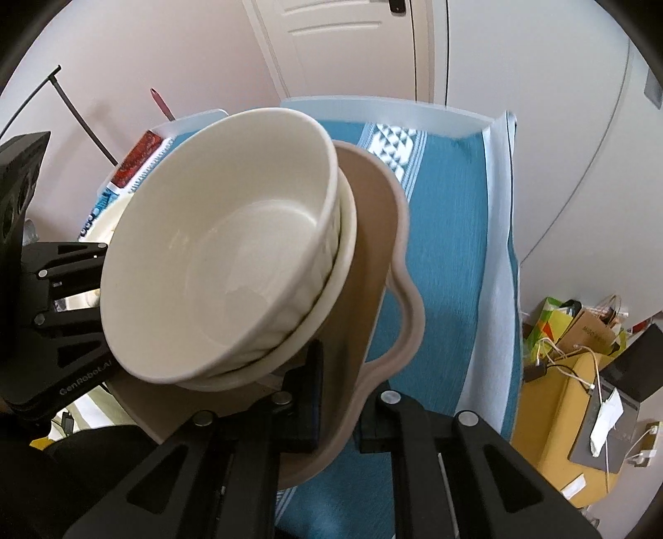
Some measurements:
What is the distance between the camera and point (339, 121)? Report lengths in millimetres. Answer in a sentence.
Point (339, 121) appears at a camera distance of 290 mm.
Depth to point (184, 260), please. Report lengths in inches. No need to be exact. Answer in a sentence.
The camera sees point (184, 260) at a depth of 5 in.
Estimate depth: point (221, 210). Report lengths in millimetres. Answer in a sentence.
The z-distance from the camera to point (221, 210) is 123 mm.
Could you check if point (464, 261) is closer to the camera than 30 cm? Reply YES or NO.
YES
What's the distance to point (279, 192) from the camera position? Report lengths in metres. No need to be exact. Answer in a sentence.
In camera coordinates, point (279, 192) has a depth of 0.12 m.
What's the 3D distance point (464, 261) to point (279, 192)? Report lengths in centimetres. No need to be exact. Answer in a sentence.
As the crow flies, point (464, 261) to point (279, 192) is 15 cm.
